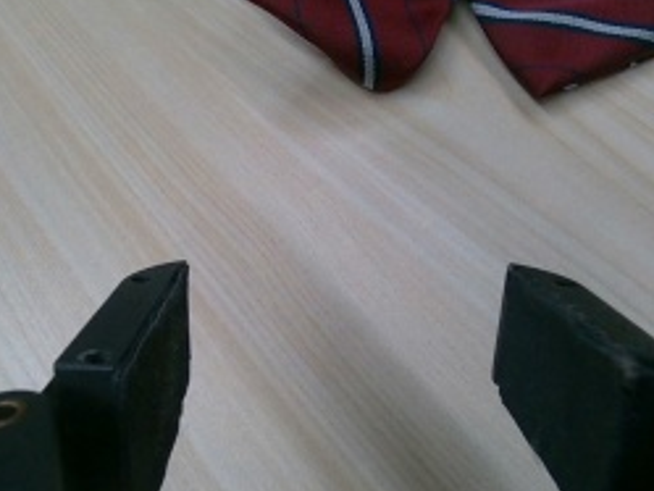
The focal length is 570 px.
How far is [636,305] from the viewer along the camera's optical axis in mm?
162

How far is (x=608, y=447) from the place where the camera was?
7.2 centimetres

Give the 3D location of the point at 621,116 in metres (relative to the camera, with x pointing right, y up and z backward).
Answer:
(0.091, 0.040, -0.185)

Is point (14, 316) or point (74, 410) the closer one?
point (74, 410)

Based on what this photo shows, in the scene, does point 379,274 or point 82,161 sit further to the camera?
point 82,161

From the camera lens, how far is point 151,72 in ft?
0.70

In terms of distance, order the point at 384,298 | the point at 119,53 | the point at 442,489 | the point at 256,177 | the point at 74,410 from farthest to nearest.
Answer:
the point at 119,53 > the point at 256,177 > the point at 384,298 > the point at 442,489 > the point at 74,410

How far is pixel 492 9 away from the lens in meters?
0.19

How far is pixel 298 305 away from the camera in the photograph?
17.1cm

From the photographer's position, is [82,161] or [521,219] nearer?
[521,219]

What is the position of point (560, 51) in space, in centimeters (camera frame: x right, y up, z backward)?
(7.4, 6.1, -18.7)

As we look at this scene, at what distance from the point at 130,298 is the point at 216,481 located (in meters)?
0.09

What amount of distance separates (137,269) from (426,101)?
11.0 cm

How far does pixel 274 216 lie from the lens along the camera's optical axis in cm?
18.3

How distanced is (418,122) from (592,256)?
6.7 centimetres

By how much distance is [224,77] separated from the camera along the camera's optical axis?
0.21 metres

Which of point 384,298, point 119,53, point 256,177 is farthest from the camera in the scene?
point 119,53

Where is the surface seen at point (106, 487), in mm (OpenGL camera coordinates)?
(-28, -30, -68)

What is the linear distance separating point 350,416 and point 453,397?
0.03 metres

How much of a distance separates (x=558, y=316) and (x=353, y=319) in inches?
3.51

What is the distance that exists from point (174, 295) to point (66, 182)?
131mm

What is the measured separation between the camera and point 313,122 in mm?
196

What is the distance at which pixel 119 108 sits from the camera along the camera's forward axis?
20.7cm
